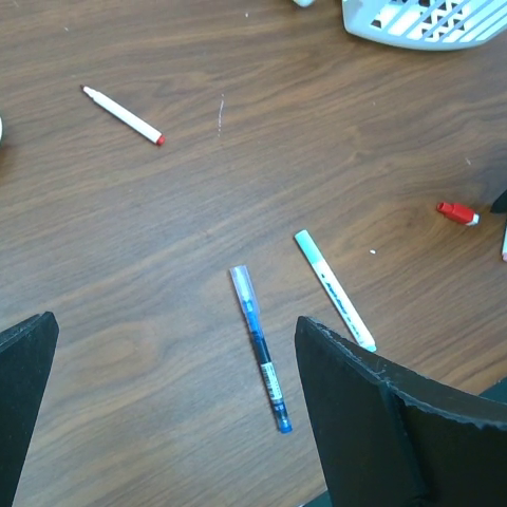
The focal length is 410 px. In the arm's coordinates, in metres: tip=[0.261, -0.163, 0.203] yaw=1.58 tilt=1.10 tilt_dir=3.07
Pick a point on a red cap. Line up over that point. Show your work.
Red cap: pixel (456, 211)
Spot straight below the gripper: (142, 344)
Offset right in the image ≈ 0.304 m
Offset up in the image ≈ 0.131 m
Image right, in the arm's axes = (cos(yaw), sin(yaw)) = (cos(1.58), sin(1.58)) = (-0.009, 1.000)
Image up, in the arm's axes = (-sin(yaw), cos(yaw)) = (-1.000, -0.009)
Move = offset right × image right + offset up × image up = 0.304 × (-0.009, 1.000) + 0.131 × (-1.000, -0.009) = (-0.134, 0.303) m
Target = tip + move = (0.261, -0.163) + (-0.134, 0.303) = (0.127, 0.140) m
Length of the move = √((-0.134)² + 0.303²) = 0.331 m
Lined up to begin with (within 0.02 m)? 0.331 ≥ 0.02, so no
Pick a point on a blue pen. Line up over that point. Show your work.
Blue pen: pixel (240, 274)
Spot straight below the gripper: (142, 344)
Offset right in the image ≈ 0.081 m
Offset up in the image ≈ 0.059 m
Image right, in the arm's axes = (cos(yaw), sin(yaw)) = (cos(1.58), sin(1.58)) = (-0.009, 1.000)
Image up, in the arm's axes = (-sin(yaw), cos(yaw)) = (-1.000, -0.009)
Move = offset right × image right + offset up × image up = 0.081 × (-0.009, 1.000) + 0.059 × (-1.000, -0.009) = (-0.060, 0.080) m
Target = tip + move = (0.261, -0.163) + (-0.060, 0.080) = (0.201, -0.083) m
Length of the move = √((-0.060)² + 0.080²) = 0.100 m
Lined up to begin with (within 0.02 m)? 0.100 ≥ 0.02, so no
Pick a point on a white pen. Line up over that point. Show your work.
White pen: pixel (109, 105)
Spot straight below the gripper: (142, 344)
Offset right in the image ≈ -0.037 m
Offset up in the image ≈ 0.205 m
Image right, in the arm's axes = (cos(yaw), sin(yaw)) = (cos(1.58), sin(1.58)) = (-0.009, 1.000)
Image up, in the arm's axes = (-sin(yaw), cos(yaw)) = (-1.000, -0.009)
Move = offset right × image right + offset up × image up = -0.037 × (-0.009, 1.000) + 0.205 × (-1.000, -0.009) = (-0.205, -0.039) m
Target = tip + move = (0.261, -0.163) + (-0.205, -0.039) = (0.056, -0.202) m
Length of the move = √((-0.205)² + (-0.039)²) = 0.209 m
Lined up to begin with (within 0.02 m)? 0.209 ≥ 0.02, so no
